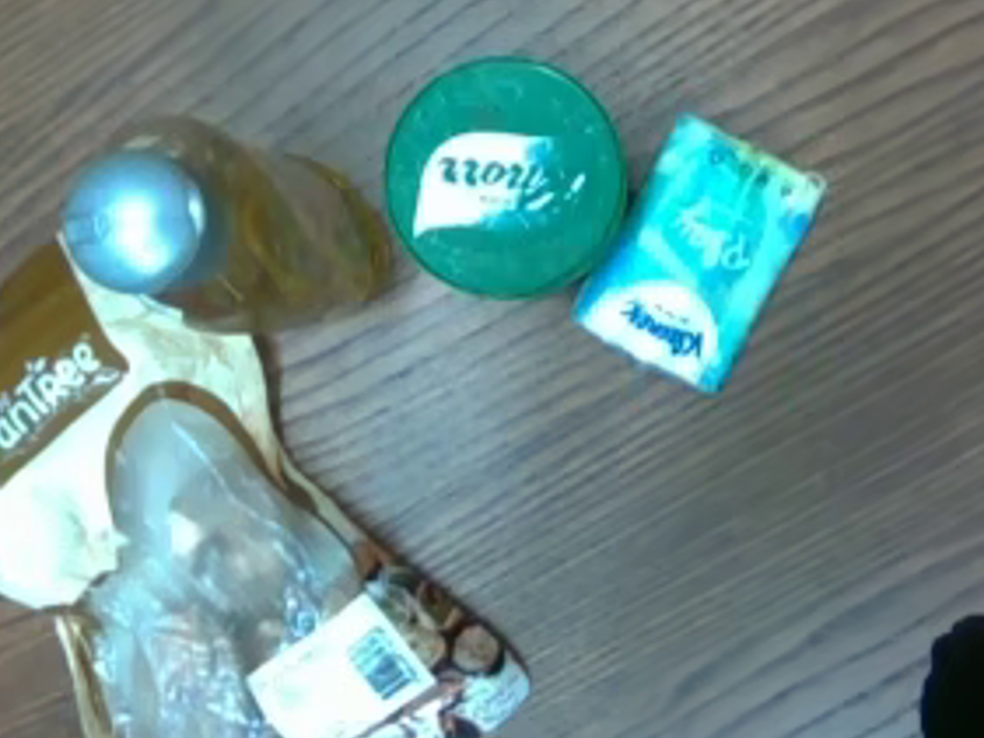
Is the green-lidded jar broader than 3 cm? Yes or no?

yes

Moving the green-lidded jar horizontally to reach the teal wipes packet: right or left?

right

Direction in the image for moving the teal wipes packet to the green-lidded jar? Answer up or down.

up

